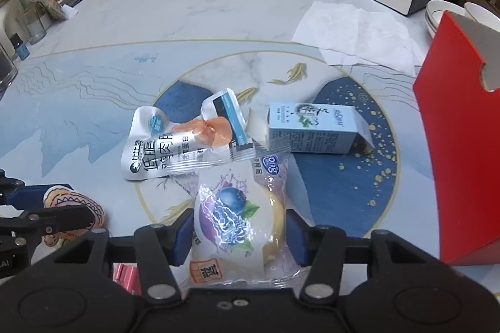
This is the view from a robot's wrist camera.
If they were exactly equal in size, which would fill less of the frame: the blueberry bun packet at (236, 219) or the silver pouch?

the silver pouch

Is it true that the silver pouch is closer to the camera than the blueberry bun packet at (236, 219)?

no

Would panning the wrist camera slightly right bring the silver pouch nearer the image centre?

no

In a selfie-style mirrored version of this photo, is the silver pouch on the left side?

no

